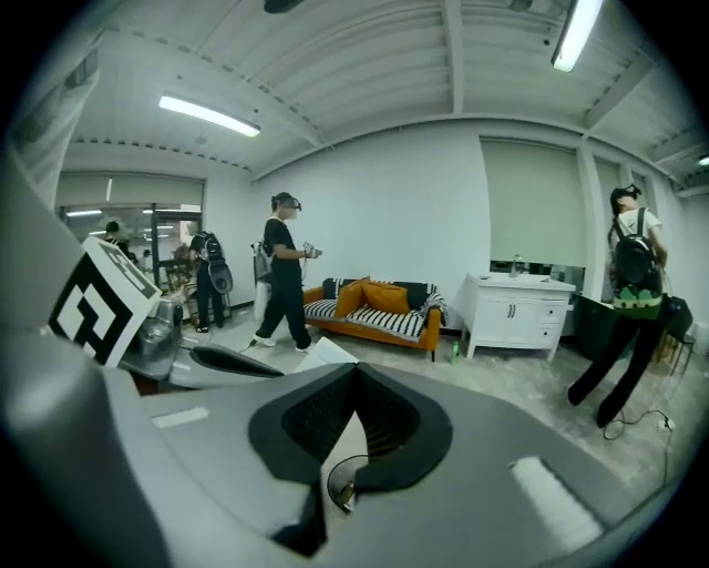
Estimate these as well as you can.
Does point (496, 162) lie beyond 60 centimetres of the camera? yes
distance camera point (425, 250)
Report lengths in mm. About 1847 millimetres from the camera.
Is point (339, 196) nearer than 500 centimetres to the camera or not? yes
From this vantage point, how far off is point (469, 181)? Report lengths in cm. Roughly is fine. Point (469, 181) sits about 150 centimetres away.
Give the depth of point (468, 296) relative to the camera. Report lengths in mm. It's roughly 1637 millimetres from the lens.
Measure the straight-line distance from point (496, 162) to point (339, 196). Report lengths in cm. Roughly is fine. Straight line: 207 centimetres.
